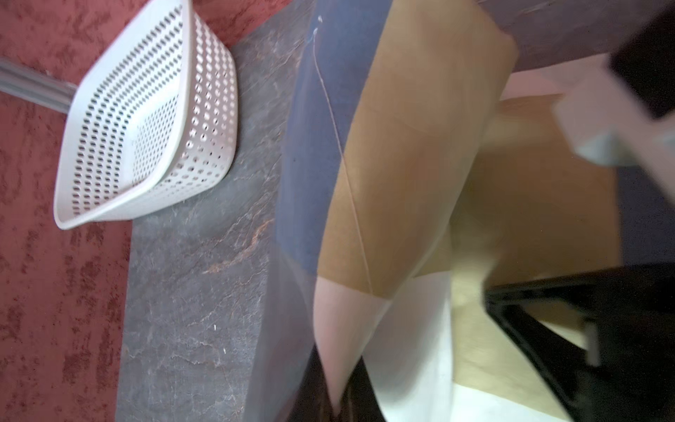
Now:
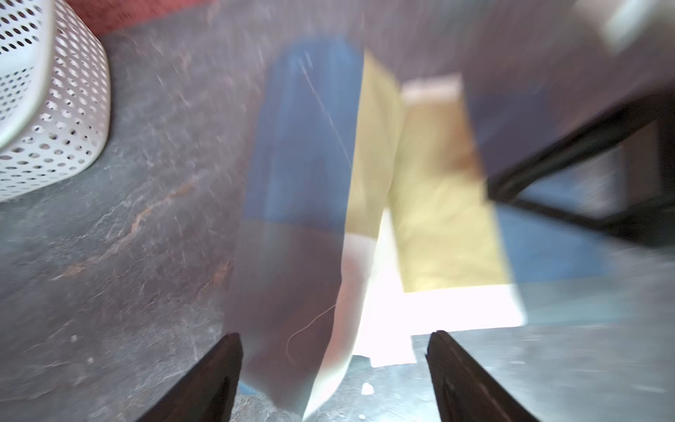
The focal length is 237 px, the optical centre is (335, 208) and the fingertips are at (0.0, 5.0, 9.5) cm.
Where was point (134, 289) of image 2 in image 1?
[253, 300]
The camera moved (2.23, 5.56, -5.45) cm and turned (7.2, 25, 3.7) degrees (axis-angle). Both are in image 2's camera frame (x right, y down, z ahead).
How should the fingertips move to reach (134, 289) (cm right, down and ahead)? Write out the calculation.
In image 1: (253, 300)
Lens distortion: small
Corrected for the turn = (253, 300) rotated by (-7.2, -25, -3.7) degrees = (103, 386)
Parallax in y = 386 - 289 = 97 px
Pixels from centre = 386 - 208 = 178 px
Depth = (focal length · move down - pixels from centre · move ahead) / parallax = (237 · 5.56 - 178 · (-5.45)) / 97 = (1317.72 - (-970.1)) / 97 = 2287.82 / 97 = 23.6 cm
Right of the camera ≈ -20.1 cm
Down from the camera ≈ 7.6 cm
From the fingertips = (right, down, depth) - fingertips = (-20.1, 7.6, 23.6) - (0.0, 5.0, 9.5) = (-20.1, 2.6, 14.1) cm
Would the fingertips close on that exact spot? no
